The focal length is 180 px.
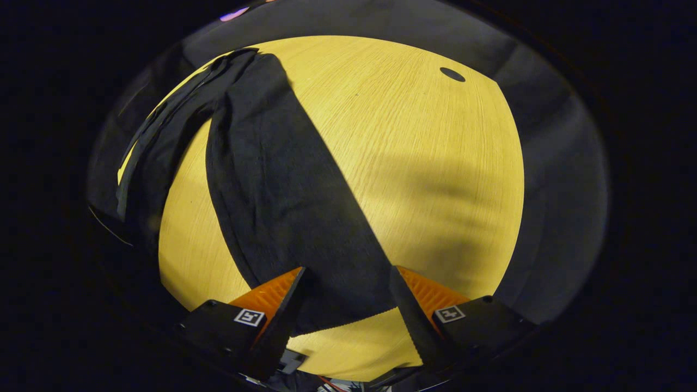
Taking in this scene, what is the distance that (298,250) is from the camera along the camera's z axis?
160 millimetres

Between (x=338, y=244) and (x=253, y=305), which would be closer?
(x=253, y=305)

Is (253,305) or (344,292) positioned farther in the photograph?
(344,292)

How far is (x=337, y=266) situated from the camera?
0.156 metres

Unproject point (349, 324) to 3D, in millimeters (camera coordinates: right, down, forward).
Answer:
(5, 127, 149)

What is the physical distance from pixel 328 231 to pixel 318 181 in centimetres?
5.4

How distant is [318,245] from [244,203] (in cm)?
9.6

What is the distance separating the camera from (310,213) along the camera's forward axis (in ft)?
0.542

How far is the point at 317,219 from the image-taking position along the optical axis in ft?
0.539

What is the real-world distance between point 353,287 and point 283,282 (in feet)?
0.218

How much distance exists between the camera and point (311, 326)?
147 millimetres

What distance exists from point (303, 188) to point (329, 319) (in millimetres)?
150

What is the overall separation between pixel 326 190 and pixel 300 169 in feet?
0.121

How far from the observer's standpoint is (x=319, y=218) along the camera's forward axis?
0.539 ft

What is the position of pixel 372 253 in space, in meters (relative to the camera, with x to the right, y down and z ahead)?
(0.025, 0.042, 0.158)

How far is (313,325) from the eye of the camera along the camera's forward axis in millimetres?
147

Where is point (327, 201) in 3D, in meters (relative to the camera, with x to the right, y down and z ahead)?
(-0.016, -0.013, 0.167)

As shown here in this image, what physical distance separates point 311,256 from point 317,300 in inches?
1.97

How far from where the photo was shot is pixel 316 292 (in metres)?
0.152

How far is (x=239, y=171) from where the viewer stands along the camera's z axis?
177 mm
